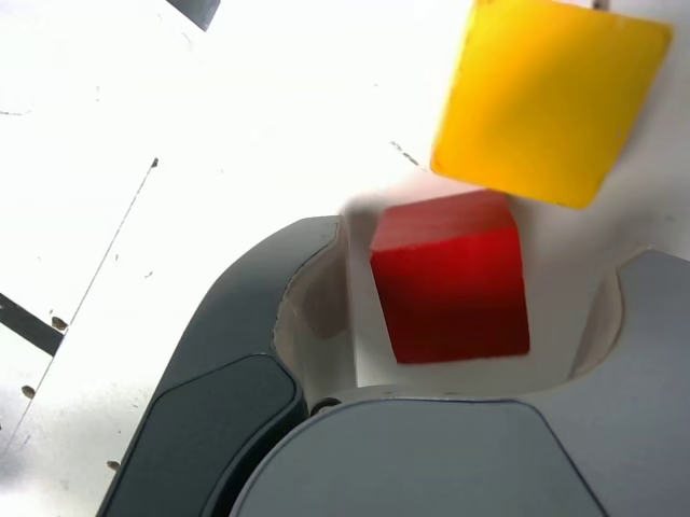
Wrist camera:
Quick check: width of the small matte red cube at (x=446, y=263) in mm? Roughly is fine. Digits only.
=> 40
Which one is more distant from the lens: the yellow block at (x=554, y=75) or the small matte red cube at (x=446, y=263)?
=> small matte red cube
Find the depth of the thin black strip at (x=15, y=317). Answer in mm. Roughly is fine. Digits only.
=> 218
